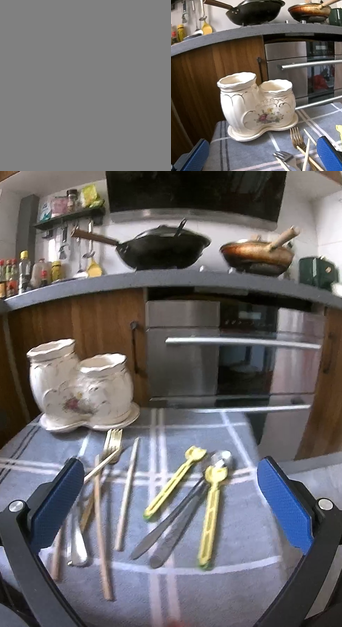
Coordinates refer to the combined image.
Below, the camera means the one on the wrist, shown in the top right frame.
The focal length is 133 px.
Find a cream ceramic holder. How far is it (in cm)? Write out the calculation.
Position in the image: (256, 102)
Endpoints: (222, 111), (294, 95)
Apparent size = √((294 − 222)² + (111 − 95)²) = 74 px
Real size ≈ 16.7 cm
Depth = focal length × real size ÷ apparent size = 133 × 16.7 ÷ 74 = 30.0 cm
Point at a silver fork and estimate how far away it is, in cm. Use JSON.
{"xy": [285, 158], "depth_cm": 26.0}
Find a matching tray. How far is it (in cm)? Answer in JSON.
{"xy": [263, 132], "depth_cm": 31.6}
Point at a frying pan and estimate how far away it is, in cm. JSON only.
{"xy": [309, 10], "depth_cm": 67.0}
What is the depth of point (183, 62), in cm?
47.5
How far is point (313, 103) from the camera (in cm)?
66.2
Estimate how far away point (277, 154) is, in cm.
27.4
